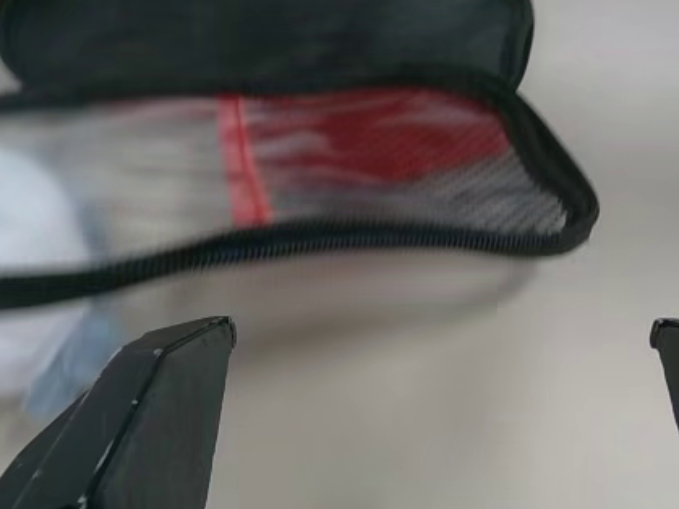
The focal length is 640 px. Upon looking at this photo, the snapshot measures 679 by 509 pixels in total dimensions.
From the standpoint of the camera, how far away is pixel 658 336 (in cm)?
10.3

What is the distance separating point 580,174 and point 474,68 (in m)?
0.073

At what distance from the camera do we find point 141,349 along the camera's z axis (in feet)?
0.262

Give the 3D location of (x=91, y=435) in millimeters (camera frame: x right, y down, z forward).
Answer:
(-25, 18, 65)

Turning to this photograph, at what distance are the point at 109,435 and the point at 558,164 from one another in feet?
0.648

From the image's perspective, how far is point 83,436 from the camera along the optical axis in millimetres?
65

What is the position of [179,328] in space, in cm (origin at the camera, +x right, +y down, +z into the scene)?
(-2.4, 1.1, 9.7)

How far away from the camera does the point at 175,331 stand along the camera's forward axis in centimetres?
9.3

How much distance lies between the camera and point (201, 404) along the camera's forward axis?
0.088 metres

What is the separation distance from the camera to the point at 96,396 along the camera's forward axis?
0.232ft

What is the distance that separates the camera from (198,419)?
8.5 centimetres

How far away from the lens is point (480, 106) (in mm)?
252

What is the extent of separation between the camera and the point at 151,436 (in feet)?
0.226

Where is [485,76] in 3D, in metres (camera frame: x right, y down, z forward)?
(0.060, -0.073, 0.261)
